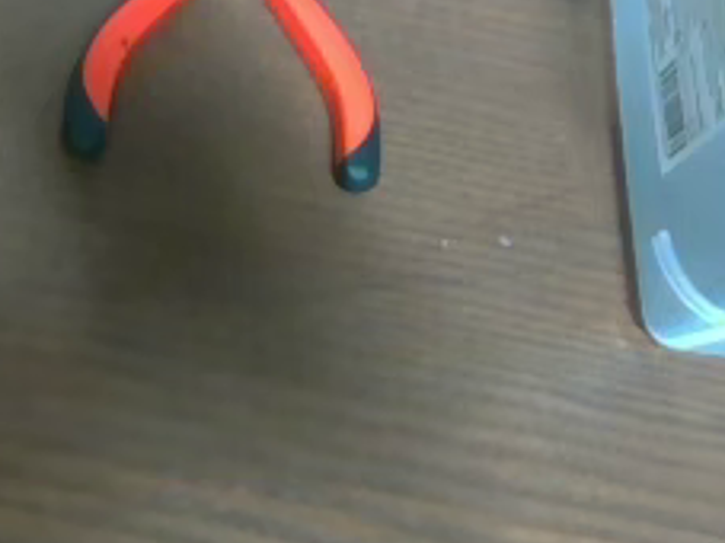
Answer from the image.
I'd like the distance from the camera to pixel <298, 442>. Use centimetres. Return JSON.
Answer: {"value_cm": 25.9}
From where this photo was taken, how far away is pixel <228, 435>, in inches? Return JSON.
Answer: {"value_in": 10.0}
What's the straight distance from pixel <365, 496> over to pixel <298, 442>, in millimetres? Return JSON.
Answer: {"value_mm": 21}
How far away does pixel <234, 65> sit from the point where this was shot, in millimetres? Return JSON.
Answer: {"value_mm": 287}
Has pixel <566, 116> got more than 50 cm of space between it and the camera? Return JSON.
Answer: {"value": false}
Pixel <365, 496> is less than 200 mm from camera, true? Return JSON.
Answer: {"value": false}
